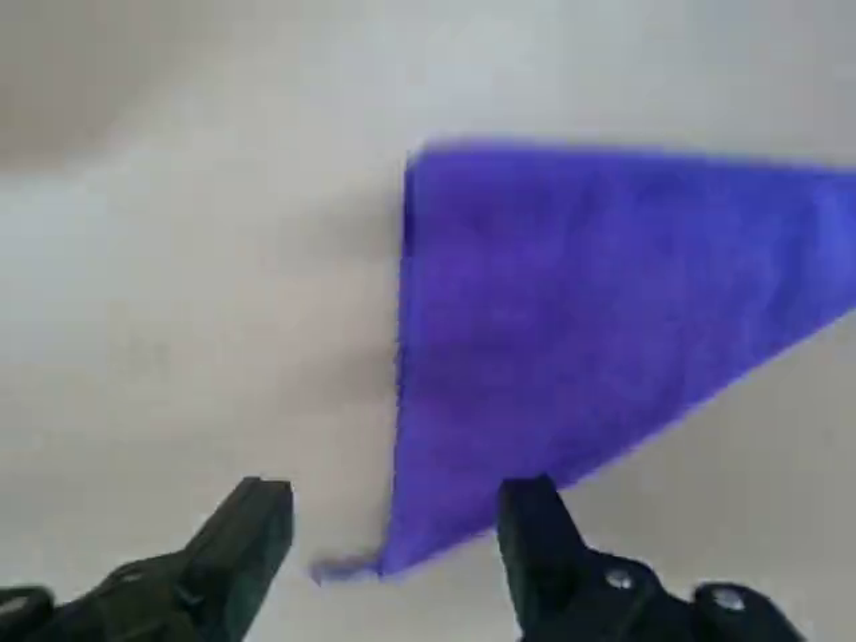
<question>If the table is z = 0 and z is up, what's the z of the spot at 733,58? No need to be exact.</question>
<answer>0 inches</answer>
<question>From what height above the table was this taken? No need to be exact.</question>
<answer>10 inches</answer>
